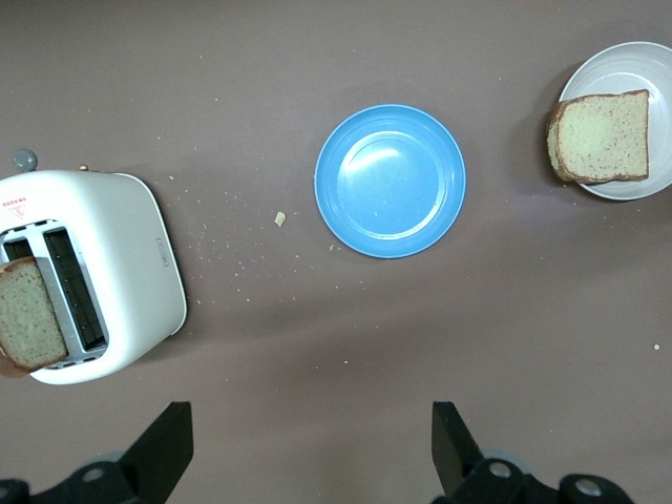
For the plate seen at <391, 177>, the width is 19.9 centimetres.
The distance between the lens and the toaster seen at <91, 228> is 40.4 centimetres.
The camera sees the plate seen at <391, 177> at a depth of 54.4 centimetres.
